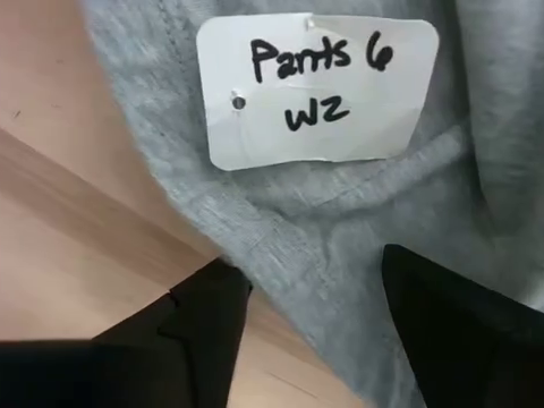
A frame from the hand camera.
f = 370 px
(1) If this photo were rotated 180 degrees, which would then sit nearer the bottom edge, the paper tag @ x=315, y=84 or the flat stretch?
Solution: the paper tag
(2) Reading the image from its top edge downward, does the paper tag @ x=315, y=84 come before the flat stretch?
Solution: yes
